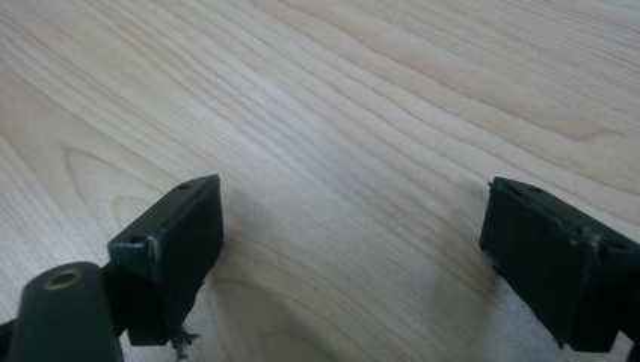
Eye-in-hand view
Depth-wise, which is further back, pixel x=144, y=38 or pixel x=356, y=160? pixel x=144, y=38
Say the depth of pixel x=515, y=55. 14.1 cm
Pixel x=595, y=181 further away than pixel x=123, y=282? yes
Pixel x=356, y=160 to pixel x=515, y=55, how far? 8.9 cm
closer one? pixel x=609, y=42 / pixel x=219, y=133 pixel x=219, y=133
